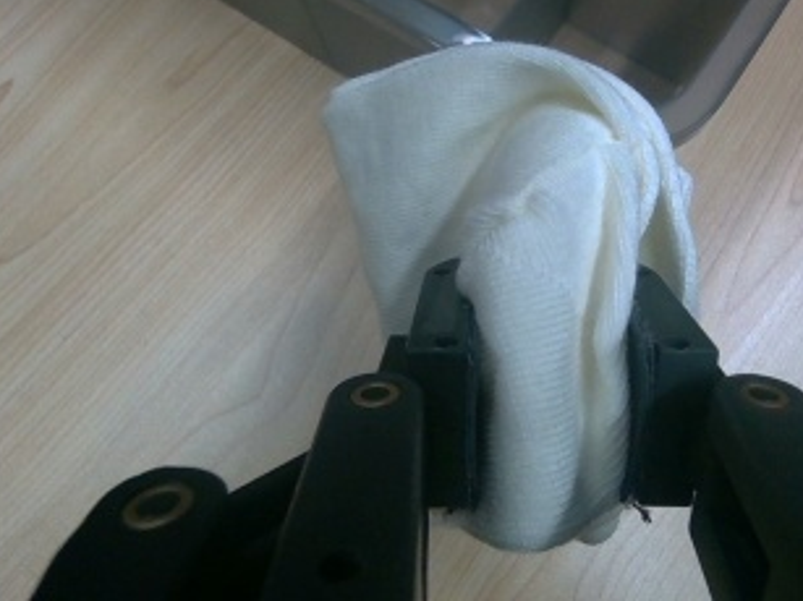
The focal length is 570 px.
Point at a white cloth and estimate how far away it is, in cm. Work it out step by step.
Location: (508, 168)
Edges: (478, 44), (611, 531)
Size in pixels = sqrt((611 - 478)**2 + (531 - 44)**2) = 505 px
Real size ~ 8.3 cm
Distance from the camera = focal length * real size / size in pixels = 570 * 8.3 / 505 = 9.4 cm
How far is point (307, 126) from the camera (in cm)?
21.9
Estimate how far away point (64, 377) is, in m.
0.198
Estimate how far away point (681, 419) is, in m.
0.079
